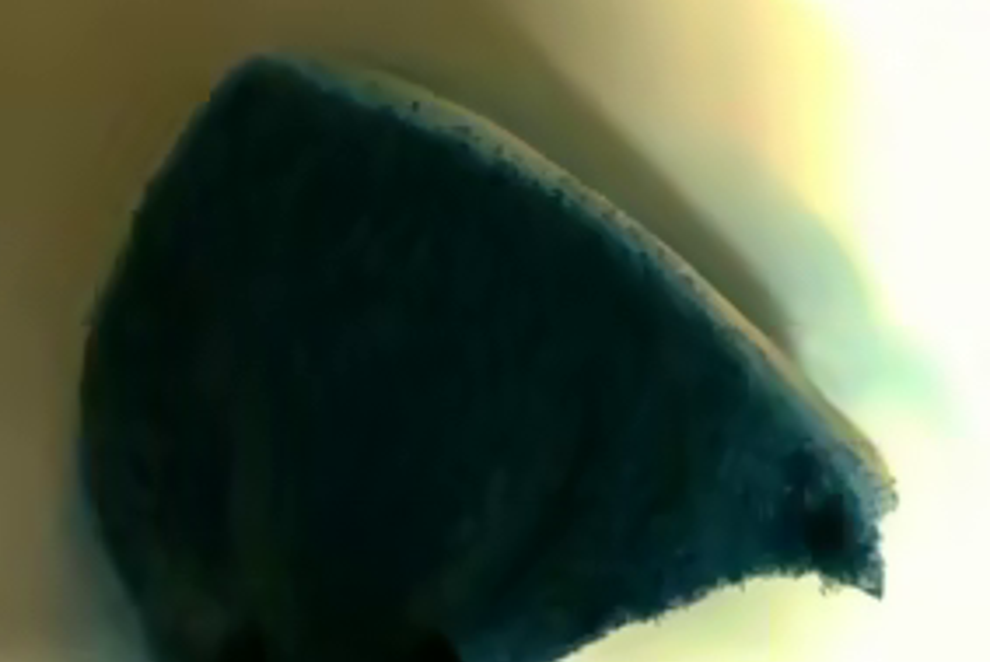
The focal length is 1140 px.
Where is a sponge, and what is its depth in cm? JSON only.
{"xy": [449, 429], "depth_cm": 8.5}
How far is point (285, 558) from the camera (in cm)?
8.4
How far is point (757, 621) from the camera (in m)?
0.11
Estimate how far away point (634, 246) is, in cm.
10.0
